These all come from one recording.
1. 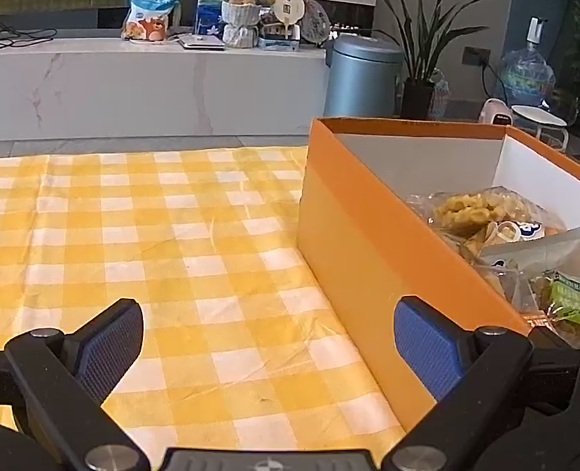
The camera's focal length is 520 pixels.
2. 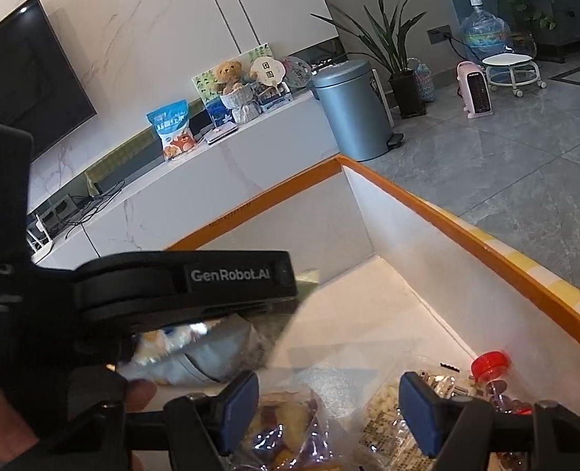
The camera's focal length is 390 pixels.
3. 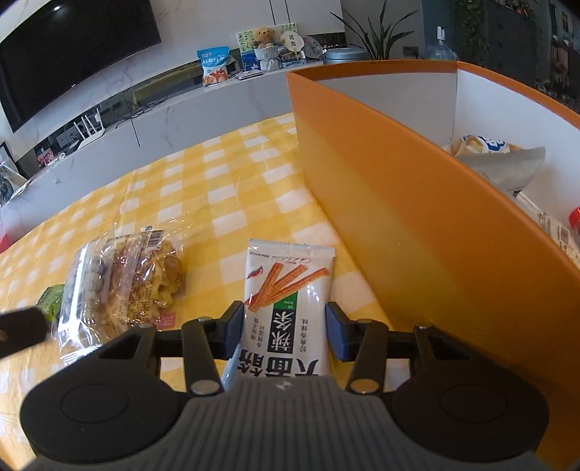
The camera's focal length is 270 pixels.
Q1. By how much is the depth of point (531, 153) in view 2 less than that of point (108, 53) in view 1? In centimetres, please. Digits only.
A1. 34.8

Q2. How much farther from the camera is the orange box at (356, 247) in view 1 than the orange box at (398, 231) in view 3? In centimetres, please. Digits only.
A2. 23.2

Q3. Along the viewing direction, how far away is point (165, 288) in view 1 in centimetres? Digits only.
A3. 37.3

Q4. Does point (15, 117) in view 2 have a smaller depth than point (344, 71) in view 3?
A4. no

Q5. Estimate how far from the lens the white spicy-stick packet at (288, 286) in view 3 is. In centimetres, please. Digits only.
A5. 14.4

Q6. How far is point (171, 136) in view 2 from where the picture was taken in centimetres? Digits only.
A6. 170.6

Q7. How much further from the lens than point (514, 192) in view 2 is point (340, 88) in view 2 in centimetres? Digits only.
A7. 40.7

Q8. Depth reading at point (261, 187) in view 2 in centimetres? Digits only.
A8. 171.5

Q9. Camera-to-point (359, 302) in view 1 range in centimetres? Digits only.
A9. 33.9

